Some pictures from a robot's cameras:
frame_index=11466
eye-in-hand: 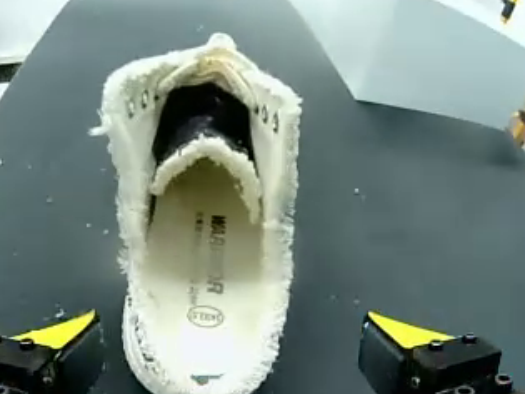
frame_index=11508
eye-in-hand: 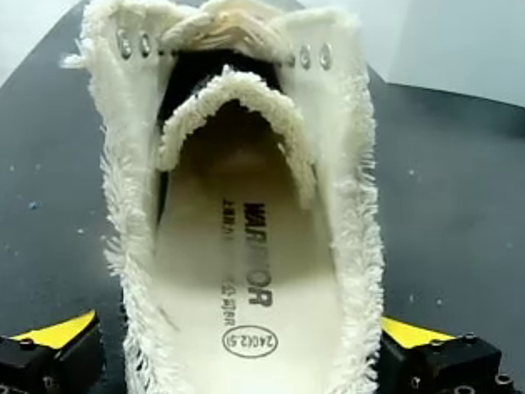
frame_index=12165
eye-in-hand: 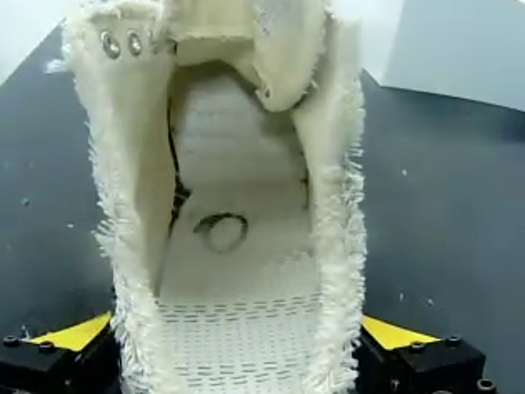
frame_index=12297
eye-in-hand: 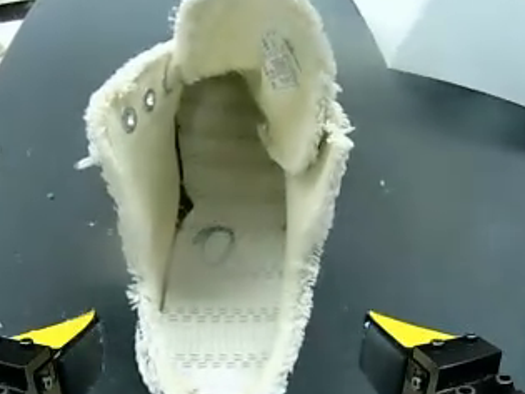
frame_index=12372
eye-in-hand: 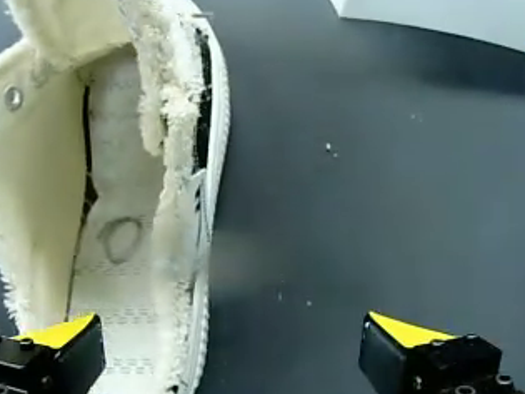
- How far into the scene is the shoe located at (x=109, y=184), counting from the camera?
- 17.8 centimetres
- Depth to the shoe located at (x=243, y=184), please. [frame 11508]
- 14.7 centimetres
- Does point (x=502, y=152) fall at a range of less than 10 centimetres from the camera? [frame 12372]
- No
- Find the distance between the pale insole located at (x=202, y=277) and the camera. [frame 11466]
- 17.6 centimetres
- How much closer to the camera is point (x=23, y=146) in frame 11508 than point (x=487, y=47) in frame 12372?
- 12.1 centimetres
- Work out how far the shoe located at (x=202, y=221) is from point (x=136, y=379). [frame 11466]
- 9.5 centimetres
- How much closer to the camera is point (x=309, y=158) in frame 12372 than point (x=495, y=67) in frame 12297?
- 10.5 centimetres
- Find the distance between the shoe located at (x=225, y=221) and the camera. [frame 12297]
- 20.1 centimetres
